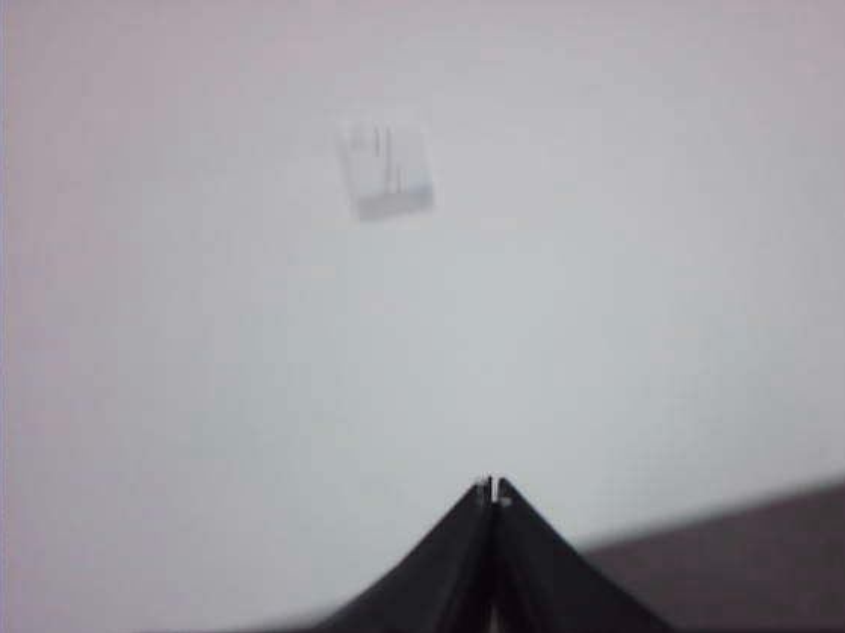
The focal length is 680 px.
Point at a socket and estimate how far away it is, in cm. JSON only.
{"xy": [386, 168], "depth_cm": 75.0}
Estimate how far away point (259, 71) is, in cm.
71.7
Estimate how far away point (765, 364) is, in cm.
88.2
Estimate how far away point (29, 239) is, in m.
0.70
